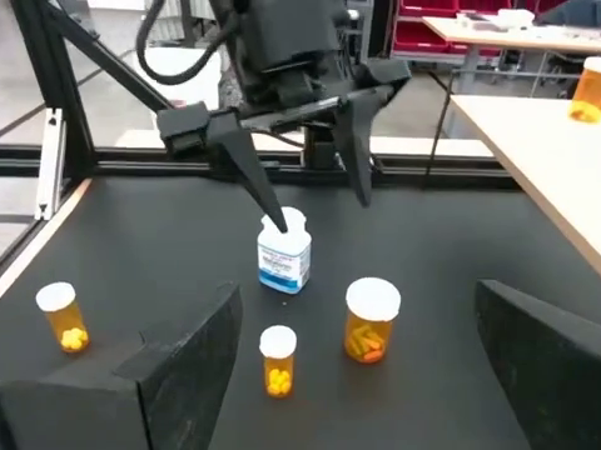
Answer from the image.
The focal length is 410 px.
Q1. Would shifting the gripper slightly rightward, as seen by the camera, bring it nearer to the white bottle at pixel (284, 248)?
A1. No

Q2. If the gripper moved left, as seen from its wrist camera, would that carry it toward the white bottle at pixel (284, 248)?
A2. Yes

